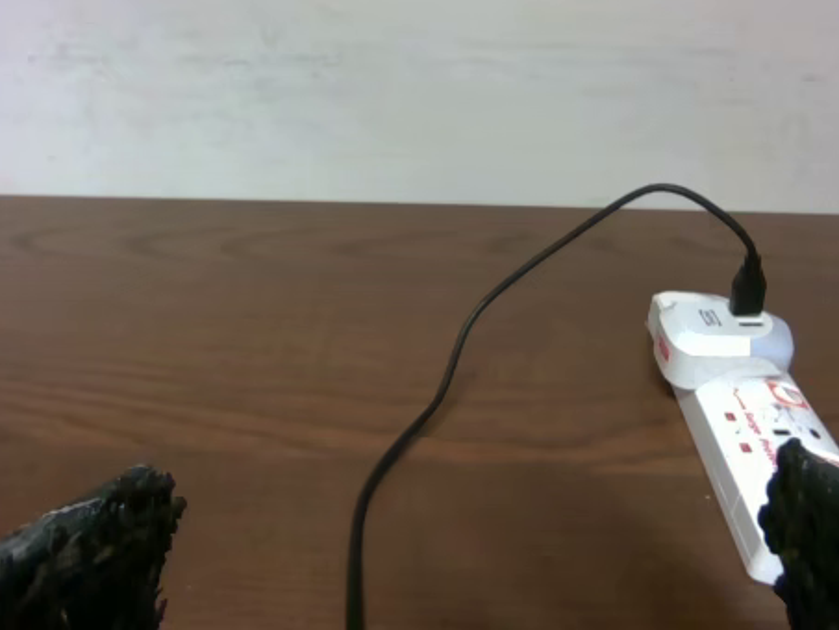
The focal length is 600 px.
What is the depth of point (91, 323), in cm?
43.6
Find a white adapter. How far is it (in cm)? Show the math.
Position in the image: (723, 352)
Opposite edges: (697, 446), (804, 400)
Size in the image = √((804 - 697)² + (446 - 400)²) = 116 px
Actual size ≈ 6.6 cm
Distance = focal length · actual size / size in the image = 600 · 6.6 / 116 = 34.1 cm
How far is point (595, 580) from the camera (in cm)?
26.2
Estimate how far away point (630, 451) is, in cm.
32.8
